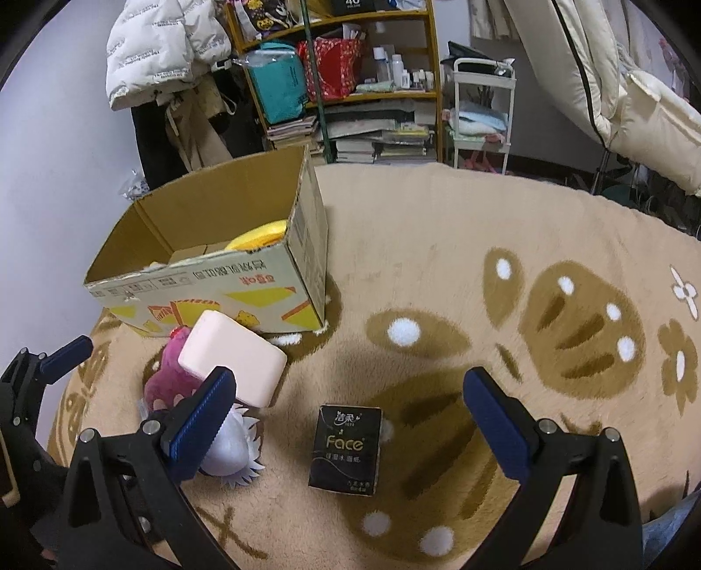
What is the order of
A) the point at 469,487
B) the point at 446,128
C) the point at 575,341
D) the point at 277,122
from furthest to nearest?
1. the point at 277,122
2. the point at 446,128
3. the point at 575,341
4. the point at 469,487

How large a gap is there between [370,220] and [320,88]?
73.5cm

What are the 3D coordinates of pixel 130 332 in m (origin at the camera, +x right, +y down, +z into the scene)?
(-0.303, 0.057, 0.281)

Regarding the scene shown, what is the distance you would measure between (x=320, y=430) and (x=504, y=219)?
31.0 cm

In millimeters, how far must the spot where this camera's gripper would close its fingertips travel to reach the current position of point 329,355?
98

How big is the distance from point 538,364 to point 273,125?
1101mm

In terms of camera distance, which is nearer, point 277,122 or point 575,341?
point 575,341

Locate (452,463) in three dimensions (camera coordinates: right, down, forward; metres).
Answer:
(0.074, 0.124, 0.156)

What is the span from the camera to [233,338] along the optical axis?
0.611 ft

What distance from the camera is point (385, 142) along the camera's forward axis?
93.3 cm

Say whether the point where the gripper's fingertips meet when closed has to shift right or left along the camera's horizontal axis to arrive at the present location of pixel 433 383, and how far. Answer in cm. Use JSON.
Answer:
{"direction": "right", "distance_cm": 6.5}

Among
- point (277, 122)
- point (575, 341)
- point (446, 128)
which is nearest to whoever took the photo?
point (575, 341)

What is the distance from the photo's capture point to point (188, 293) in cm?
18.8

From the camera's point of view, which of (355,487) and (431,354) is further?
(431,354)

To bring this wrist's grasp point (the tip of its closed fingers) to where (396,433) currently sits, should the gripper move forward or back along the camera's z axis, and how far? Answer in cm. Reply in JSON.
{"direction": "forward", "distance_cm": 4.9}

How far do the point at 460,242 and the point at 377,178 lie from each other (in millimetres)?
180

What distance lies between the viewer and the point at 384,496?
5.95 inches

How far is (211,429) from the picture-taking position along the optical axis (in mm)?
79

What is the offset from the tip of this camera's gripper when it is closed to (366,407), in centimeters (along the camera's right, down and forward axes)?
(1.1, 4.5, 4.8)

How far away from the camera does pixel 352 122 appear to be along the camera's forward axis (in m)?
0.905

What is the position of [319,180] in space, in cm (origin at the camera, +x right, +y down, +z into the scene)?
(-4.9, -18.0, 41.2)

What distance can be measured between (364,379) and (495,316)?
0.422 feet

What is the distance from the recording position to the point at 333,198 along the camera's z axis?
367 mm

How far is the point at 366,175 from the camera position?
0.398m

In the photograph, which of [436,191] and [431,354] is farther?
[436,191]

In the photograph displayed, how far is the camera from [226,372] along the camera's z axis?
10.0cm

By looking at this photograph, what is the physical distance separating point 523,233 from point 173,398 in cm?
40.3
